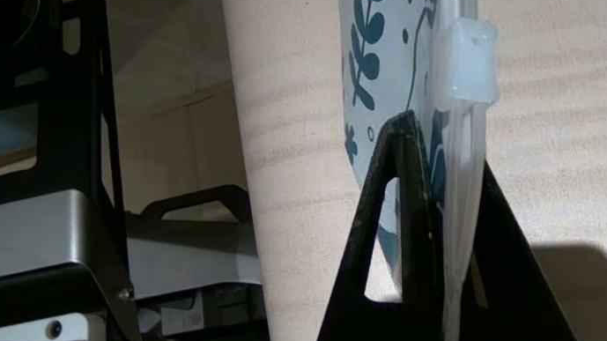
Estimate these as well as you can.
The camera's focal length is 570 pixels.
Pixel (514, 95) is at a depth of 16.5cm.
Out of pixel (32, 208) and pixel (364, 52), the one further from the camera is pixel (32, 208).
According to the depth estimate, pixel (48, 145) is 43.8cm from the camera.
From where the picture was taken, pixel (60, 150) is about 43.5cm away.
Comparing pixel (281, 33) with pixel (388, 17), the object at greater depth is pixel (281, 33).
